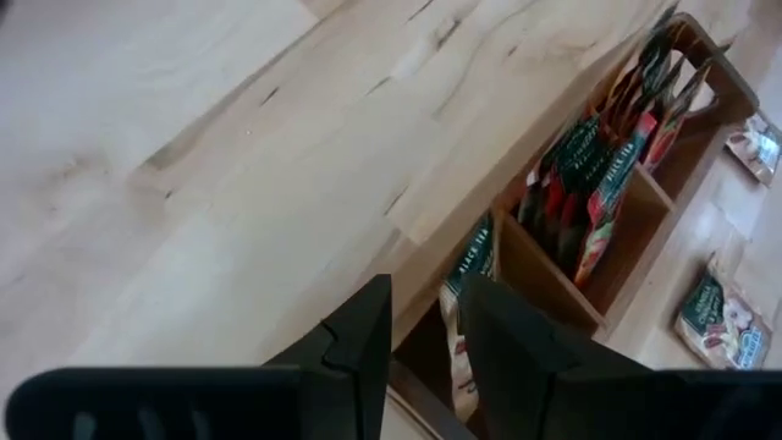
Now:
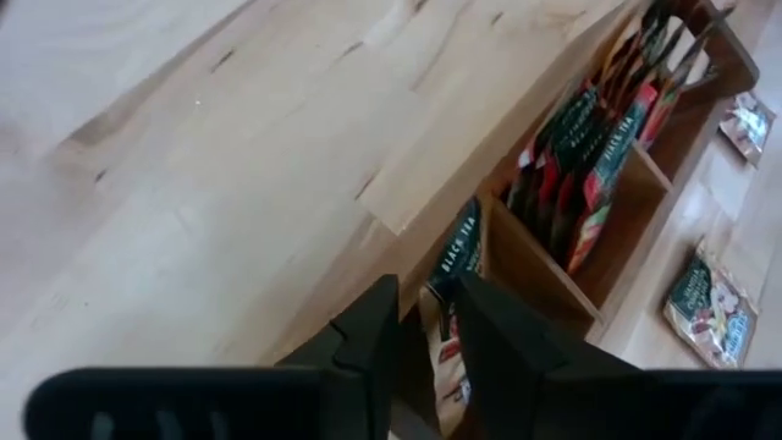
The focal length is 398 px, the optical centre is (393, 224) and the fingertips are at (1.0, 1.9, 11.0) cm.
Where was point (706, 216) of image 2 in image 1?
[718, 234]
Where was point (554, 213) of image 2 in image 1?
[559, 227]
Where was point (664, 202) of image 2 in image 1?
[666, 220]
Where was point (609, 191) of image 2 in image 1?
[611, 208]
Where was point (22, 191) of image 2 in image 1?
[108, 208]
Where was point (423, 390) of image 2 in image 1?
[441, 377]
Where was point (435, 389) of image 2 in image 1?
[452, 378]
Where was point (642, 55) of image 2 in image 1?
[642, 86]
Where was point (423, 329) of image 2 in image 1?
[443, 324]
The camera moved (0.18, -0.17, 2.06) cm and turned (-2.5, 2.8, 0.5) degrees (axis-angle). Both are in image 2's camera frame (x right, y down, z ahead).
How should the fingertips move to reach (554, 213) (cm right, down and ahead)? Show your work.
Same point in image 1: (559, 227)
Lens distortion: small
Corrected for the turn = (559, 227) rotated by (2.5, -2.8, -0.5) degrees = (537, 208)
Disparity in x = 537 − 554 = -17 px
Pixels from centre = 537 − 393 = 144 px
Depth = (focal length × move right − pixels from centre × move ahead) / disparity = (398 × 0.18 − 144 × 2.06) / (-17) = (71.64 − 296.64) / (-17) = -225 / (-17) = 13.2 cm
Right of the camera = (x − centre x) × depth / focal length = (554 − 393) × 13.2 / 398 = 5.3 cm
Down from the camera = (y − centre y) × depth / focal length = (213 − 224) × 13.2 / 398 = -0.4 cm
Offset = (right, down, depth) − fingertips = (5.3, -0.4, 13.2) − (1.0, 1.9, 11.0) = (4.3, -2.3, 2.2) cm
If I closed now, would that point be between the fingertips? no
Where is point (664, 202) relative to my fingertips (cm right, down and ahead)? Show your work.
Same point in image 1: (666, 220)
Lens distortion: small
Corrected for the turn = (666, 220) rotated by (2.5, -2.8, -0.5) degrees = (639, 201)
Disparity in x = 639 − 664 = -25 px
Pixels from centre = 639 − 393 = 246 px
Depth = (focal length × move right − pixels from centre × move ahead) / disparity = (398 × 0.18 − 246 × 2.06) / (-25) = (71.64 − 506.76) / (-25) = -435.12 / (-25) = 17.4 cm
Right of the camera ≈ 12.0 cm
Down from the camera ≈ -1.0 cm
Offset = (right, down, depth) − fingertips = (12.0, -1.0, 17.4) − (1.0, 1.9, 11.0) = (11.0, -2.9, 6.4) cm
If I closed now, would that point be between the fingertips? no
